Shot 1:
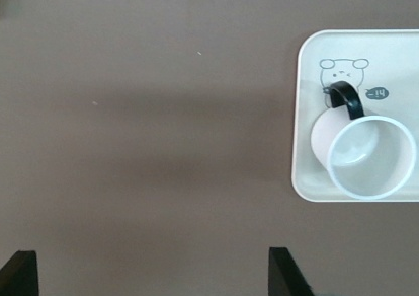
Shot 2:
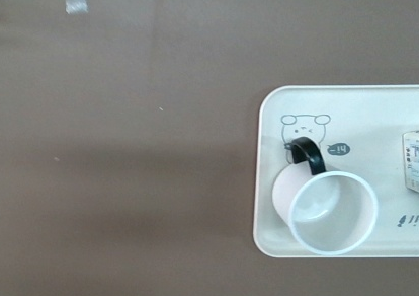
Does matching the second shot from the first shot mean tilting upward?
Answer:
Yes
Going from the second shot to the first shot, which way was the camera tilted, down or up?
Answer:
Down
